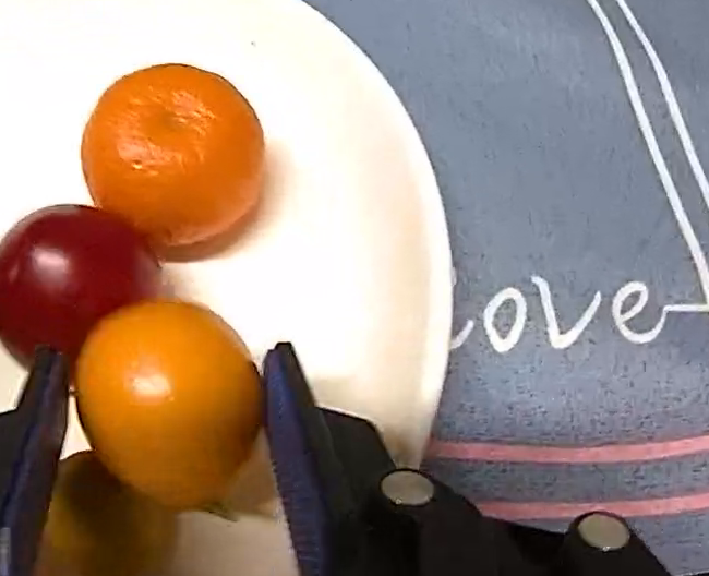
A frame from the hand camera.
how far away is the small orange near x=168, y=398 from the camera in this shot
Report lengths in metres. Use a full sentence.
The distance from the camera to the small orange near x=168, y=398 is 0.102 m.
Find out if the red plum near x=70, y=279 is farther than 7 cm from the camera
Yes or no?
Yes
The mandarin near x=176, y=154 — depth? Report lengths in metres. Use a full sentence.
Measured from the camera, the mandarin near x=176, y=154 is 0.144 m away.
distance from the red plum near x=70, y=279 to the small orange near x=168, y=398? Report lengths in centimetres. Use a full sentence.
The actual distance between the red plum near x=70, y=279 and the small orange near x=168, y=398 is close to 4.0 cm.
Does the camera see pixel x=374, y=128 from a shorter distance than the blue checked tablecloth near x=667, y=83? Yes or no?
Yes
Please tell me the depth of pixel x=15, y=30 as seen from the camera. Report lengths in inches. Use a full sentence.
Looking through the camera, pixel x=15, y=30 is about 7.8 in away.
